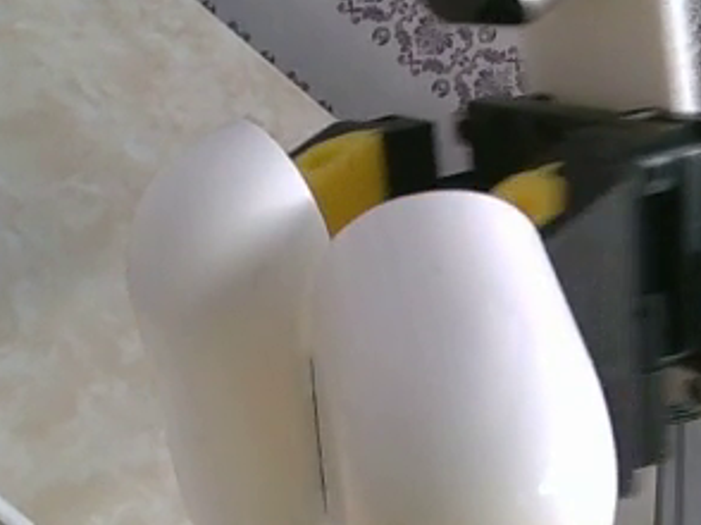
> Between pixel (x=604, y=347) and the white charging case at pixel (x=468, y=468), which is at greater depth?
(A) pixel (x=604, y=347) (B) the white charging case at pixel (x=468, y=468)
(A) pixel (x=604, y=347)
> How far away from the viewer does pixel (x=137, y=189) sit?
(A) 73.1 cm (B) 107.1 cm (C) 49.9 cm (D) 34.0 cm
(C) 49.9 cm
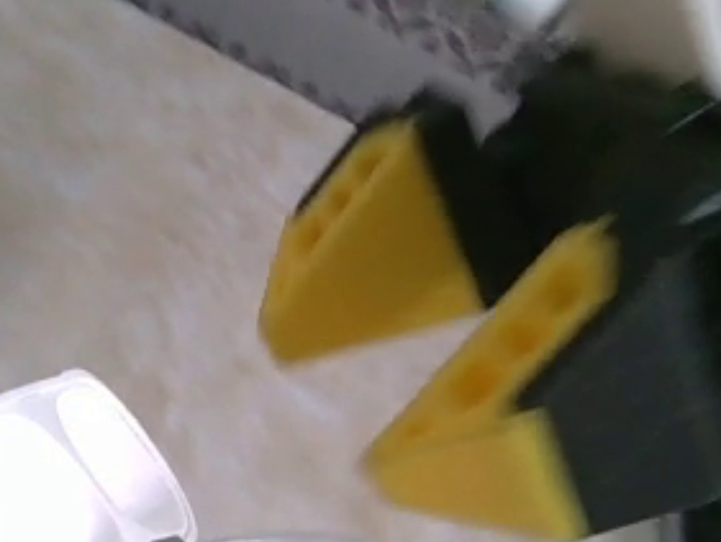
> Between pixel (x=596, y=83) and pixel (x=676, y=481), which is at greater depth?
(A) pixel (x=596, y=83) (B) pixel (x=676, y=481)
(A) pixel (x=596, y=83)
> How far away from the viewer does pixel (x=701, y=247) sit?
(A) 18.5 cm (B) 12.1 cm (C) 43.2 cm (D) 28.3 cm
(A) 18.5 cm
